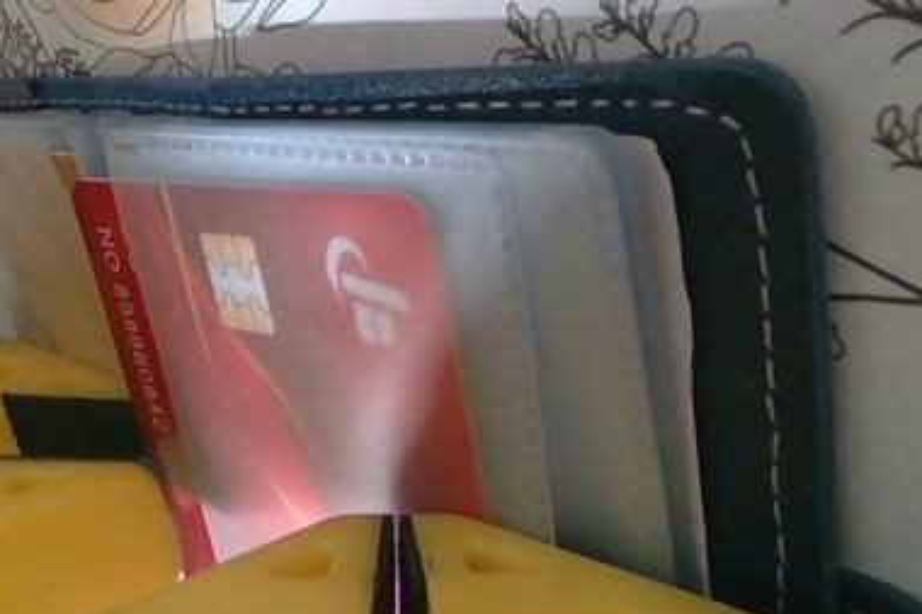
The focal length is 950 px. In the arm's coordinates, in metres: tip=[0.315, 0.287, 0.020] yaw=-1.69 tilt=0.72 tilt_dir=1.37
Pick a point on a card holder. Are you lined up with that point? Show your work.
Card holder: pixel (729, 122)
Where the gripper would land, going straight down: (469, 498)
Gap right in the image ≈ 0.024 m
Gap up in the image ≈ 0.047 m
Image right, in the arm's axes = (cos(yaw), sin(yaw)) = (cos(-1.69), sin(-1.69)) = (-0.119, -0.993)
Image up, in the arm's axes = (-sin(yaw), cos(yaw)) = (0.993, -0.119)
Move = gap right · image right + gap up · image up = 0.024 · (-0.119, -0.993) + 0.047 · (0.993, -0.119) = (0.044, -0.029) m
New position = tip + move = (0.315, 0.287) + (0.044, -0.029) = (0.359, 0.258) m
Length of the move = √(0.044² + (-0.029)²) = 0.053 m
Lined up (within 0.02 m)? 0.053 ≥ 0.02, so no
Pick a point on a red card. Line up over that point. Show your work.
Red card: pixel (297, 302)
Where the gripper would land, going straight down: (469, 498)
Gap right in the image ≈ -0.016 m
Gap up in the image ≈ 0.022 m
Image right, in the arm's axes = (cos(yaw), sin(yaw)) = (cos(-1.69), sin(-1.69)) = (-0.119, -0.993)
Image up, in the arm's axes = (-sin(yaw), cos(yaw)) = (0.993, -0.119)
Move = gap right · image right + gap up · image up = -0.016 · (-0.119, -0.993) + 0.022 · (0.993, -0.119) = (0.024, 0.013) m
New position = tip + move = (0.315, 0.287) + (0.024, 0.013) = (0.339, 0.300) m
Length of the move = √(0.024² + 0.013²) = 0.027 m
Lined up before moving (within 0.02 m)? 0.027 ≥ 0.02, so no
